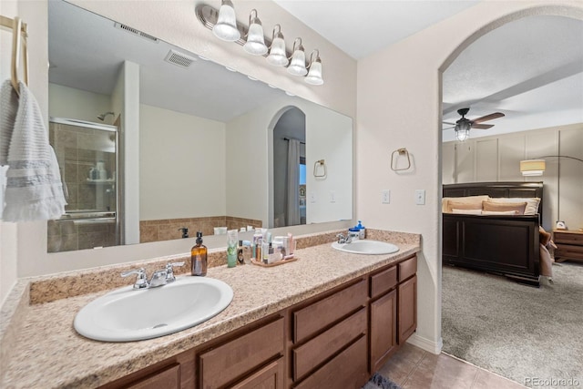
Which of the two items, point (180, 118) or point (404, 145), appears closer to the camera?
point (180, 118)

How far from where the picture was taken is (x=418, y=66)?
200cm

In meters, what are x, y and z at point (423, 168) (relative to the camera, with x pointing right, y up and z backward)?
(1.02, 0.20, -1.96)

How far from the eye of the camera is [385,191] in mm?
2184

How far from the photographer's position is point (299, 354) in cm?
106

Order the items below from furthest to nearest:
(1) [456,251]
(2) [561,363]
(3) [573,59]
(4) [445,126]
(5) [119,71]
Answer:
(4) [445,126]
(1) [456,251]
(3) [573,59]
(2) [561,363]
(5) [119,71]

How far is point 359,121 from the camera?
7.84 ft

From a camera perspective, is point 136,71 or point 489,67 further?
point 489,67

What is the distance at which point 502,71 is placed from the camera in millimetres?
2717

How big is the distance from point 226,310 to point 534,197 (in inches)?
250

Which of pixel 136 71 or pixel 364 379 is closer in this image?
pixel 136 71

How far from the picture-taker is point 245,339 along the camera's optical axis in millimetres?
867

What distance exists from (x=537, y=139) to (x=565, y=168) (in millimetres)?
709

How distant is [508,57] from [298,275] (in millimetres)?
2938

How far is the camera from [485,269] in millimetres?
3707

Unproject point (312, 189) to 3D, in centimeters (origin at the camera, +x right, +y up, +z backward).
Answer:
(18, 4, -212)

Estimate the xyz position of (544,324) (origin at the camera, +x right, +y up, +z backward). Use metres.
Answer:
(2.31, -1.19, -2.32)

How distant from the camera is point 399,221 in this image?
6.89 ft

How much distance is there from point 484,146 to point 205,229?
656 cm

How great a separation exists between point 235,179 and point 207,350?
977mm

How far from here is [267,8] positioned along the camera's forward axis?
166cm

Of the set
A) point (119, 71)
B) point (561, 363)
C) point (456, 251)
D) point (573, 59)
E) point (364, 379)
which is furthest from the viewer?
point (456, 251)

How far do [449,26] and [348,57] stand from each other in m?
0.79
